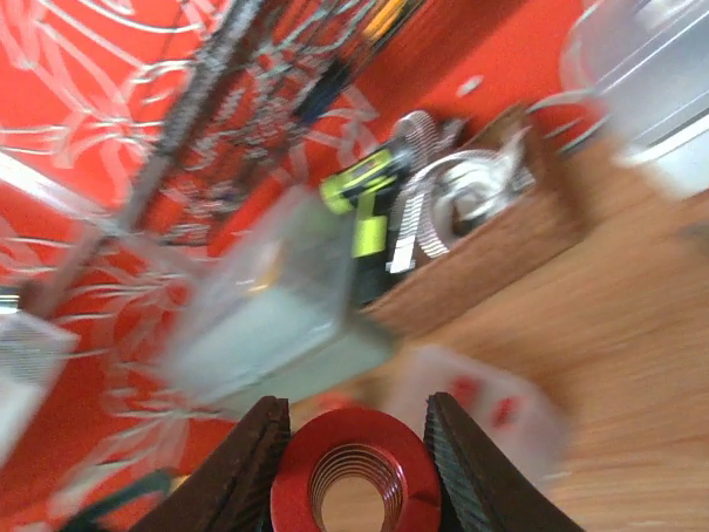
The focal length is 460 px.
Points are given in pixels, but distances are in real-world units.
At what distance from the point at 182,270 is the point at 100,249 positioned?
15.1 cm

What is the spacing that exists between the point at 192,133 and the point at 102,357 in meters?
0.41

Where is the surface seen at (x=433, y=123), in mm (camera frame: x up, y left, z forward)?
(167, -92, 531)

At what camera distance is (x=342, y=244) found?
62.4cm

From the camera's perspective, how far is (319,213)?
0.62 m

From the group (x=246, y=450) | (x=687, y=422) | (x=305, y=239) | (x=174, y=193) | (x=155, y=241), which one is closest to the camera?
(x=246, y=450)

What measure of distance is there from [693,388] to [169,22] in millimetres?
646

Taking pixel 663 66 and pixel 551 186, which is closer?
pixel 663 66

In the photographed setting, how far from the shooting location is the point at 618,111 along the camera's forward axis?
1.111 ft

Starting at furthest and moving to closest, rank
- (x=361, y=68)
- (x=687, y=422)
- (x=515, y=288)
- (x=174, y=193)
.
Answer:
(x=174, y=193) > (x=515, y=288) > (x=361, y=68) > (x=687, y=422)

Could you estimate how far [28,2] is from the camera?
1.856 feet

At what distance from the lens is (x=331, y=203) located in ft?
2.00

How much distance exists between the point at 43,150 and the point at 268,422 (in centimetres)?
86.4

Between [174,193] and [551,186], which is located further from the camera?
[174,193]

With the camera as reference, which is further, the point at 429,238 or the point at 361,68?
the point at 429,238

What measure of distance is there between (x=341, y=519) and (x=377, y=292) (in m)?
0.27

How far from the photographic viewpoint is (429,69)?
21.08 inches

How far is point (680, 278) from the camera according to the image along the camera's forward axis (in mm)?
351

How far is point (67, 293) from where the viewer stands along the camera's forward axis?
76.4 cm

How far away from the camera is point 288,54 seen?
0.55 meters

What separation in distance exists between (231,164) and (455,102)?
13.73 inches

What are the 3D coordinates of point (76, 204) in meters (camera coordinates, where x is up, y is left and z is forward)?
(0.110, 0.498, 0.808)

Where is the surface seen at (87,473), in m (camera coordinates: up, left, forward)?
(-0.315, 0.405, 0.687)
